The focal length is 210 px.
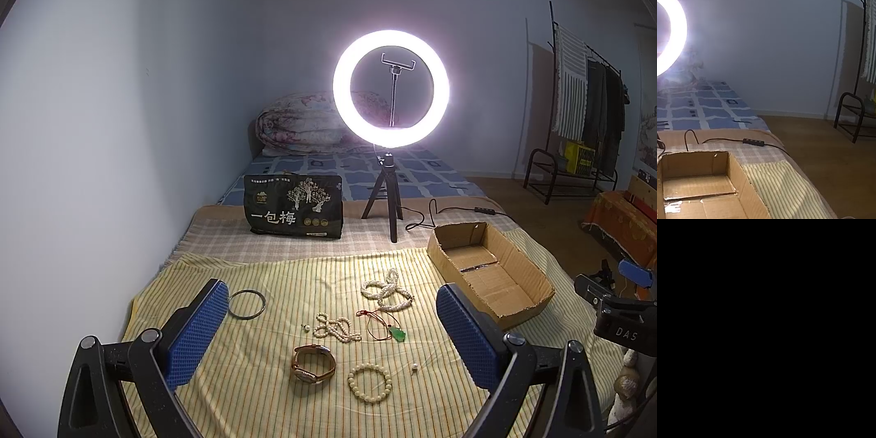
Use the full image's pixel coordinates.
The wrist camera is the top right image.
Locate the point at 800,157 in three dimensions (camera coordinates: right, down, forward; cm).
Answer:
(23.3, 30.5, 138.7)

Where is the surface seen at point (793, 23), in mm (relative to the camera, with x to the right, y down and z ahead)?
(287, -789, 1863)

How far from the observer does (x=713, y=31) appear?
1646 mm

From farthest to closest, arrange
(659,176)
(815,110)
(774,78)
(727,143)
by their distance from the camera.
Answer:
(815,110) → (774,78) → (727,143) → (659,176)

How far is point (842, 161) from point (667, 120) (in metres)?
1.200

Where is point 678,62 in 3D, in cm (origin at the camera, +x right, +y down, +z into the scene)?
(-49.1, -29.0, 115.8)

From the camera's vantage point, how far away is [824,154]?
149.1cm

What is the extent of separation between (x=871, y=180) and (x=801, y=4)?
153.4 centimetres

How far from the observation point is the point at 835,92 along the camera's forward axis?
224.5 cm

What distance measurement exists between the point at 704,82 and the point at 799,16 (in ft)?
3.535

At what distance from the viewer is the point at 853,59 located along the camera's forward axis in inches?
86.55

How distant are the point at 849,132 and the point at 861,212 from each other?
3.404 feet

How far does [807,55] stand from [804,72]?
6.75 inches

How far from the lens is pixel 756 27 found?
1.762m

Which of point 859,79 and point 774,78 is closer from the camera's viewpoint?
point 774,78

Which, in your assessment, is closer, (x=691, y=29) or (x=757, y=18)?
(x=691, y=29)

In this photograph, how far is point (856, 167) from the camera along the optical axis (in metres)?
1.413

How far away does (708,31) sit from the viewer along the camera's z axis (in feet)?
5.356

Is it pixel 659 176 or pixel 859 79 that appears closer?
pixel 659 176

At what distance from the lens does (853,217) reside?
91.1 cm

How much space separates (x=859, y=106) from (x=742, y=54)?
131.5 cm

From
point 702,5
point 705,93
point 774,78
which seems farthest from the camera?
point 774,78

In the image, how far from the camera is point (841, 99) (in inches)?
77.36
